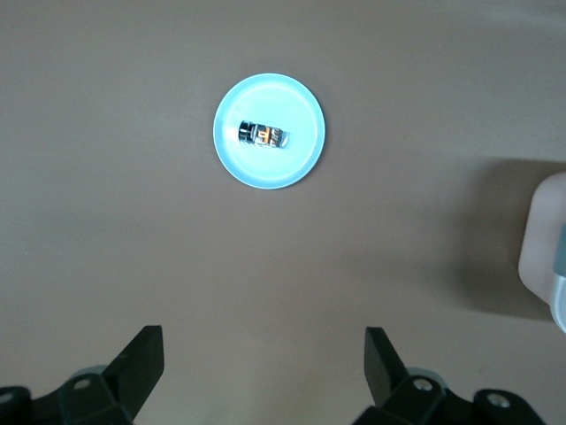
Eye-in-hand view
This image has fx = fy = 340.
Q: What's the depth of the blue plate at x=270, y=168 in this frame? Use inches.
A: 22.8 inches.
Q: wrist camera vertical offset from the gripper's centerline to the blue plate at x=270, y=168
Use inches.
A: Up 4.2 inches.
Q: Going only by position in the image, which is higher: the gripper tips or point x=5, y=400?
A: The gripper tips.
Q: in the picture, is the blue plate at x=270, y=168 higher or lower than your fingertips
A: Higher.
